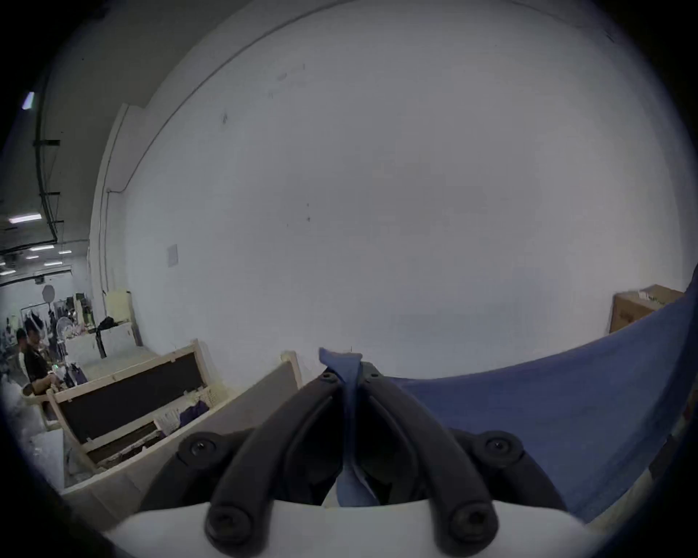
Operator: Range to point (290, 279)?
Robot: 86.8cm
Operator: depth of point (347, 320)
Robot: 80.1cm
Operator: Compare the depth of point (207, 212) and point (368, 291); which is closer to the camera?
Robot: point (368, 291)
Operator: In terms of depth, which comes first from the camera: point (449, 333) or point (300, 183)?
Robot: point (449, 333)
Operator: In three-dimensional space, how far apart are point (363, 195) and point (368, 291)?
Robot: 35.7cm
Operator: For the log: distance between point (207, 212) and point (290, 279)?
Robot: 74.9cm
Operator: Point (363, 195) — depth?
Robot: 71.8cm
